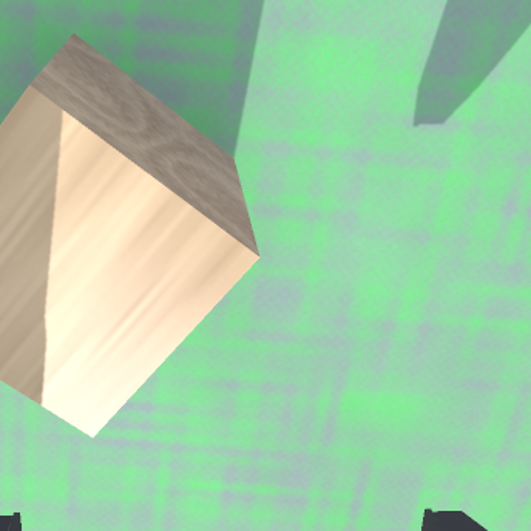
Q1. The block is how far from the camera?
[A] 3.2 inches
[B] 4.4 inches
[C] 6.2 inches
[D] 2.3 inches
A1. B

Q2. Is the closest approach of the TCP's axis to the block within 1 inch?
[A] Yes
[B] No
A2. B

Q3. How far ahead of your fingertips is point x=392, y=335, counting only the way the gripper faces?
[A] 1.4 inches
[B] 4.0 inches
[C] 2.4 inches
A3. C

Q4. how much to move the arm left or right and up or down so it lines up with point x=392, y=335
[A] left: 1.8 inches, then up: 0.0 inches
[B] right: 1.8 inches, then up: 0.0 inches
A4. B

